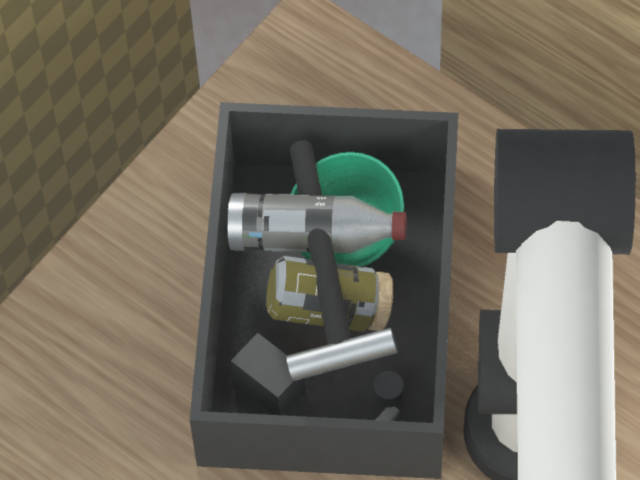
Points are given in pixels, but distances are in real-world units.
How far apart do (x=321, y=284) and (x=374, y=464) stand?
20.0 cm

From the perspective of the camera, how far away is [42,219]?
3403 mm

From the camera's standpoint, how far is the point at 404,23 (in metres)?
4.216

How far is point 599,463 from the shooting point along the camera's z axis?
86.06 inches

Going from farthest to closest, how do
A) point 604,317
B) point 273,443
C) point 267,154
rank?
point 267,154 → point 273,443 → point 604,317

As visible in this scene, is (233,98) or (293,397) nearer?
(293,397)

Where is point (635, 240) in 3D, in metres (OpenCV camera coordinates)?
(0.349, 0.001, 2.957)

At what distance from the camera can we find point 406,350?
289.7 cm

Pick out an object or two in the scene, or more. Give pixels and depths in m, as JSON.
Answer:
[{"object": "hammer", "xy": [330, 293], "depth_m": 2.763}, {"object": "block", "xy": [266, 376], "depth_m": 2.823}]

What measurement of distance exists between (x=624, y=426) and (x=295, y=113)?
19.28 inches

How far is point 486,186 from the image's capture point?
117.86 inches

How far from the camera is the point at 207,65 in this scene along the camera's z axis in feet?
13.740

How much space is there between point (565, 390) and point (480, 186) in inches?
32.48

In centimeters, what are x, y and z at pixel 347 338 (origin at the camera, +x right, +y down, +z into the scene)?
(2.8, 10.1, 272.7)

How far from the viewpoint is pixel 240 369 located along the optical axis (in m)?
2.831

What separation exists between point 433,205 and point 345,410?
269 mm

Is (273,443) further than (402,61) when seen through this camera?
No

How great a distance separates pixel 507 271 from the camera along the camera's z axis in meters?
2.441
